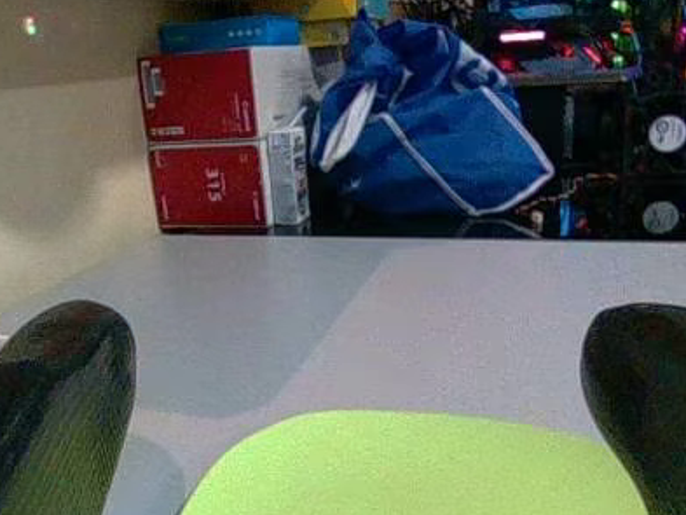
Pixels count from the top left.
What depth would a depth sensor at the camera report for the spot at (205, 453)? 351 millimeters
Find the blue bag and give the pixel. (430, 128)
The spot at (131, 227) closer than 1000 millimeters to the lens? Yep
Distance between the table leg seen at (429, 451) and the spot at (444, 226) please Not in this picture
